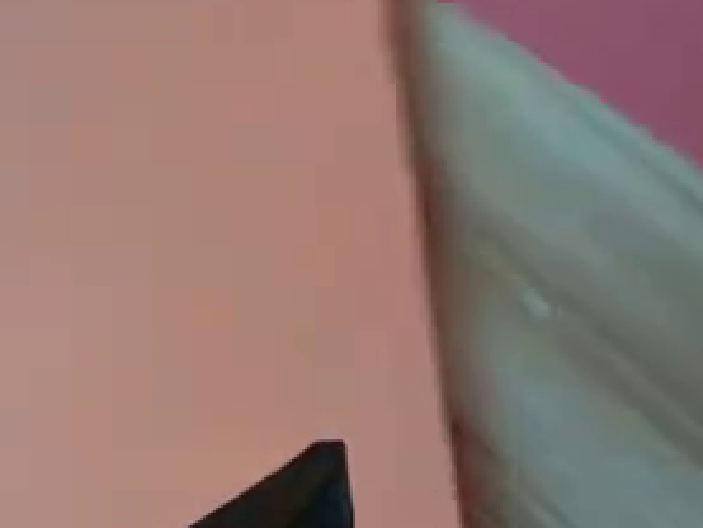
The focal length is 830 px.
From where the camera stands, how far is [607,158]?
0.125 meters

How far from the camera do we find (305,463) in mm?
95

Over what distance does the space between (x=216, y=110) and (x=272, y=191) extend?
1.9 cm

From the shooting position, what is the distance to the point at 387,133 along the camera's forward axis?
0.476ft

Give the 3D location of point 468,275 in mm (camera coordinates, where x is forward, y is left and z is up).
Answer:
(139, -20, -2)

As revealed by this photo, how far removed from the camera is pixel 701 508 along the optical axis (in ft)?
0.402

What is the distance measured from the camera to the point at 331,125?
151 millimetres

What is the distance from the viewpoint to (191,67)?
0.166 meters

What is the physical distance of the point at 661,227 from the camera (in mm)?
122

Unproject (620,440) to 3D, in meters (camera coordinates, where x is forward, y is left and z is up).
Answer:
(0.128, -0.044, -0.029)

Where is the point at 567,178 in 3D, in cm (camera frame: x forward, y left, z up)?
(12.9, -3.4, 1.3)

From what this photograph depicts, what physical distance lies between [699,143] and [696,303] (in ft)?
0.079

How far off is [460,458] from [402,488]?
14 millimetres

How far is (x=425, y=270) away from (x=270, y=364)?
0.130 ft

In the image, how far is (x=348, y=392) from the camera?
0.155 m

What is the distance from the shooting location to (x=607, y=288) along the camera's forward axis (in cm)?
12.7

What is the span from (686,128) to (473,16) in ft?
0.127

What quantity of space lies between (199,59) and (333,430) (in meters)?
0.075
